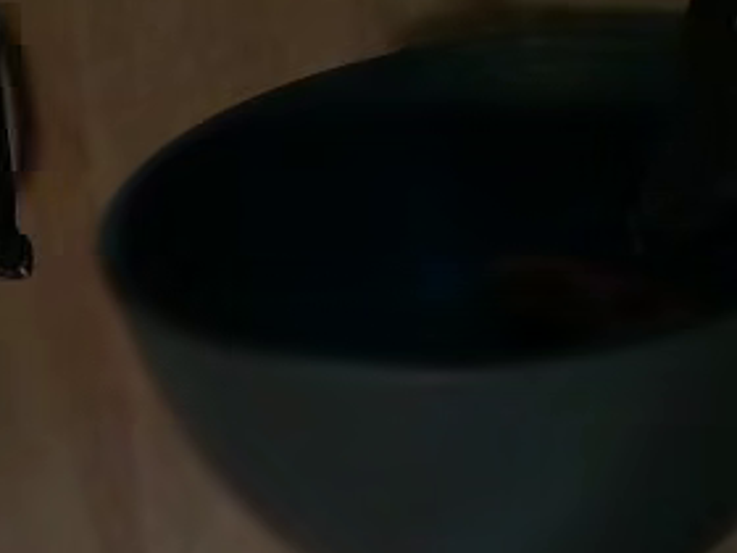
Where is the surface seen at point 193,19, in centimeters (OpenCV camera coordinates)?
(-4.0, -5.9, 24.5)

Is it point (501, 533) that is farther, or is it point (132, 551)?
point (132, 551)

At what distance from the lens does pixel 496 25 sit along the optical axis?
7.56 inches

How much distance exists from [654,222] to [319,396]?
0.04m

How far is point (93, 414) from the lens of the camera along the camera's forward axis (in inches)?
10.21

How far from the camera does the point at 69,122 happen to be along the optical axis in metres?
0.27

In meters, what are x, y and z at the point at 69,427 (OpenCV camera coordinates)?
(-0.078, 0.039, 0.266)

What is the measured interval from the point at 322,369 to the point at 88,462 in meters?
0.18

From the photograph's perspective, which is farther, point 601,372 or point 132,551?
point 132,551

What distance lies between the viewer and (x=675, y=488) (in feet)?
0.33

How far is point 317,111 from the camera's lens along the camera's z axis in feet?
0.51

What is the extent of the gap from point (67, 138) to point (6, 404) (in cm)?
7.7

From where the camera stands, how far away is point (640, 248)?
0.12 meters

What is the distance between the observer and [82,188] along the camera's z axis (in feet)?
0.88

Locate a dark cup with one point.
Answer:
(519, 359)

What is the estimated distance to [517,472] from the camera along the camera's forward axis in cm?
9.7

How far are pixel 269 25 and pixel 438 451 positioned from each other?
152mm
